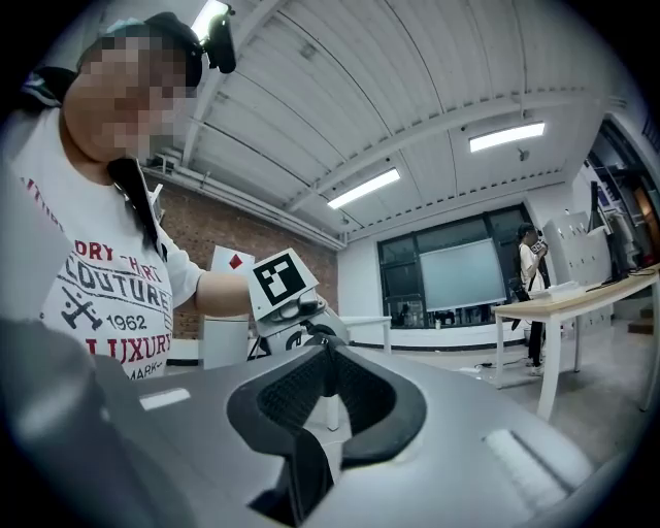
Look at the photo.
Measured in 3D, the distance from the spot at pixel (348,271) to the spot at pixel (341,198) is 2.19 m.
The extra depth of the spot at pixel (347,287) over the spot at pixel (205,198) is 2.10 m.
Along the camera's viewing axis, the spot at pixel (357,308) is 3.81 m out.
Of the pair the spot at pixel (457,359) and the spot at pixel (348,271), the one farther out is the spot at pixel (348,271).
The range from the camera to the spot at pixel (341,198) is 2.37 m.
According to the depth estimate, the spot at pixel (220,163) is 1.83 m from the camera.
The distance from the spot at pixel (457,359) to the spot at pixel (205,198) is 4.72 m.
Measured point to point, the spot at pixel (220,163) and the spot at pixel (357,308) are 4.06 m apart.
